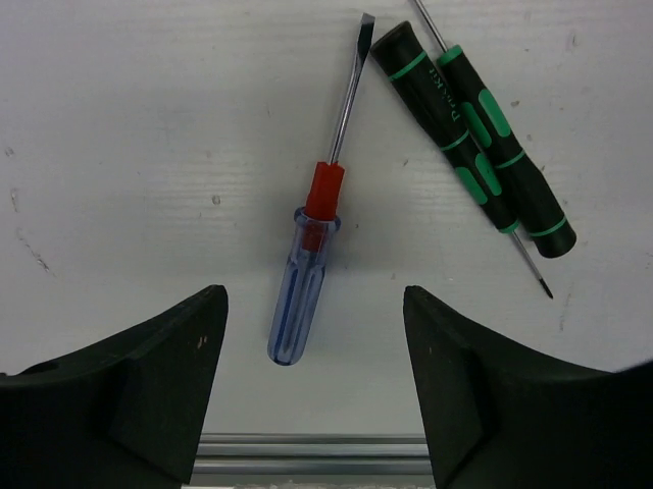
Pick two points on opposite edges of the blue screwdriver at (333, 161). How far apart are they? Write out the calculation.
True size ~ 15.9 cm
Opposite edges: (276, 362), (374, 22)
Size in the image = sqrt((374 - 276)**2 + (362 - 22)**2) = 354 px
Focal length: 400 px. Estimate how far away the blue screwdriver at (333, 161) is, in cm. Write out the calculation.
Depth = focal length * true size / size in the image = 400 * 15.9 / 354 = 18.0 cm
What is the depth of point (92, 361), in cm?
7.8
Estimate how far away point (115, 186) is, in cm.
18.2
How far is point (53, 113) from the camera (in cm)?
16.9
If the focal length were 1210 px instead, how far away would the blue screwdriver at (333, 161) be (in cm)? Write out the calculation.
Depth = focal length * true size / size in the image = 1210 * 15.9 / 354 = 54.3 cm
